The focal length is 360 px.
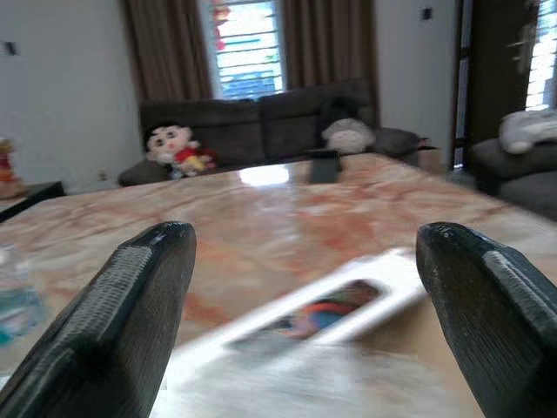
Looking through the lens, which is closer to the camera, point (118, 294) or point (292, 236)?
point (118, 294)

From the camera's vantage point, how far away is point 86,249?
518mm

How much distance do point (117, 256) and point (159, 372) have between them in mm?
26

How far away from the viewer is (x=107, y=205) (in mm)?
790

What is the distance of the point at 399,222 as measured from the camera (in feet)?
1.578

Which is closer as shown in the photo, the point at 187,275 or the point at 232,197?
the point at 187,275

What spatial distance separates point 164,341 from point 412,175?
71.0 centimetres

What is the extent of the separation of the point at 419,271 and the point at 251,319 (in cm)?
18.4

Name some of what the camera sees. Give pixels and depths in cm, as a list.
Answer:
- long white flat package (325, 306): 26.8 cm

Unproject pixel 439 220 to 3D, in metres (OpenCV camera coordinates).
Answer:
(0.215, 0.021, 0.471)

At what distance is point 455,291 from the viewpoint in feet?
0.265

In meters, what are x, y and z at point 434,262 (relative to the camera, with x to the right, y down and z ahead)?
(0.040, 0.015, 0.091)

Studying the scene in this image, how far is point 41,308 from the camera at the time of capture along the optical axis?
0.283m

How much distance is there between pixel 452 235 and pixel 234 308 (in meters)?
0.276

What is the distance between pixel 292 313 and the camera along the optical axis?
0.869 ft

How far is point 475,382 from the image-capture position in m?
0.074

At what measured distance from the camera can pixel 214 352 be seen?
0.235m

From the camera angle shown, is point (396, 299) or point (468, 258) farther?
point (396, 299)
